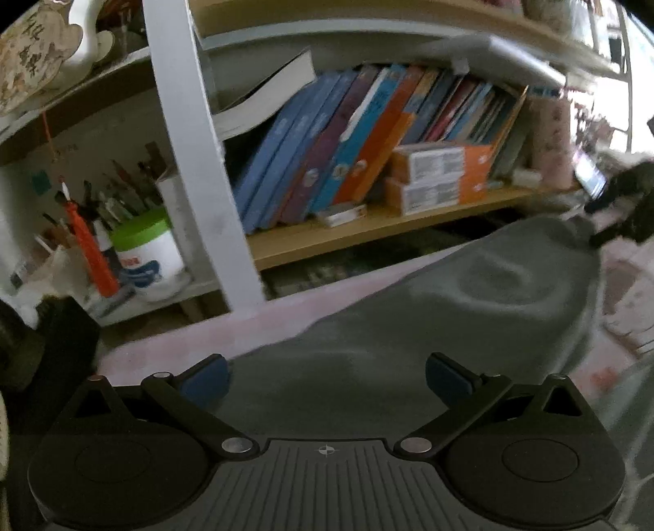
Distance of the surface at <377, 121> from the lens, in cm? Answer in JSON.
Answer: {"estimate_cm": 35.3}
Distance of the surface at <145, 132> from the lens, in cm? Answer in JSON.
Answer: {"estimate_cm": 41.7}
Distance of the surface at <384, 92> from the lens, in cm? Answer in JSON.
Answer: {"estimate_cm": 33.4}
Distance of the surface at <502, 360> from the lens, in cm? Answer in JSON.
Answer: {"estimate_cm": 20.2}
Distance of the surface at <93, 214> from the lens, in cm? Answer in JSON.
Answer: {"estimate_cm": 37.1}
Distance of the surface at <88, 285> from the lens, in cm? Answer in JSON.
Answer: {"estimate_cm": 36.6}
